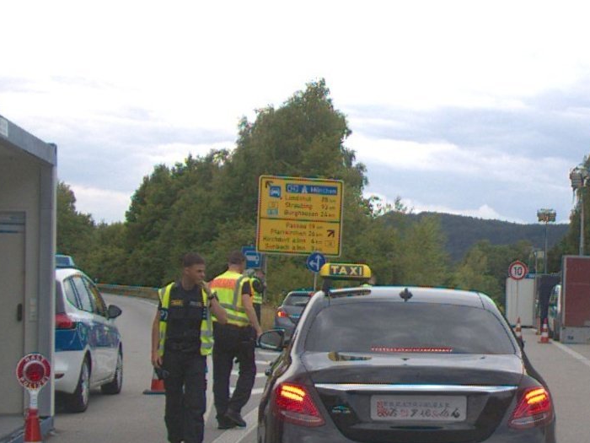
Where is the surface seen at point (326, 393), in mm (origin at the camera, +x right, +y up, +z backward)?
(176, -913, -7600)

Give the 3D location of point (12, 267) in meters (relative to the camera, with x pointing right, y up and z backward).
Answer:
(-2.87, -0.46, -14.43)

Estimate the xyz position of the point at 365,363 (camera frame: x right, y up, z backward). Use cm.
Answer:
(48, -92, -929)

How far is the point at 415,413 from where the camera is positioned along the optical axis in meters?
7.68

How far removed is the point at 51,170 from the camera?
1431 cm

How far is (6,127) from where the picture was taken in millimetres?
11582

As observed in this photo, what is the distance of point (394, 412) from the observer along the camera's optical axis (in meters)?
7.58

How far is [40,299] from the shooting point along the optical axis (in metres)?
14.3

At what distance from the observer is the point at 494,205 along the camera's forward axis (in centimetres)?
4397

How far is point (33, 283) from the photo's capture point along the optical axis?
14.4 m

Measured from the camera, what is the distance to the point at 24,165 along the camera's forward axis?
14384mm

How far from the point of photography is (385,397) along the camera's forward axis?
758 cm
